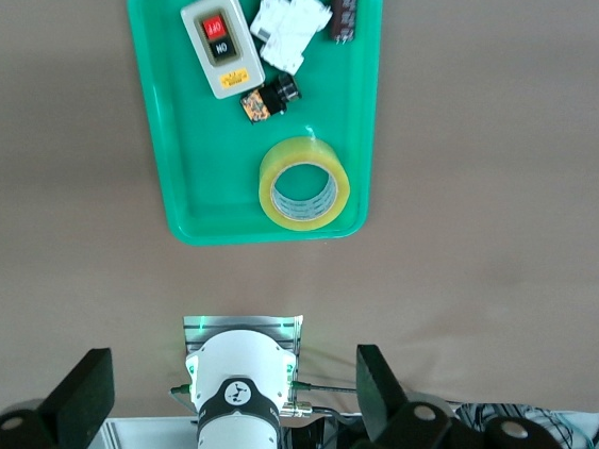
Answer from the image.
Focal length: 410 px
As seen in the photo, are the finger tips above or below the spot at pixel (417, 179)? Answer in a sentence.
The finger tips appear below the spot at pixel (417, 179) in the photo.
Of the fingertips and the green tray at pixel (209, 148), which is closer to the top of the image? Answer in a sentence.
The green tray at pixel (209, 148) is nearer the top of the image than the fingertips.
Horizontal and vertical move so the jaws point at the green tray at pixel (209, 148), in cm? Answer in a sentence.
Getting the TCP in line with the green tray at pixel (209, 148) takes 5.9 centimeters to the left and 9.4 centimeters up.
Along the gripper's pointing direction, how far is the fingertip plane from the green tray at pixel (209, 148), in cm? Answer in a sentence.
The gripper's remaining advance to be level with the green tray at pixel (209, 148) is 37.0 centimeters.
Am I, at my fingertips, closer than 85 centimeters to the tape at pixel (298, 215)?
yes
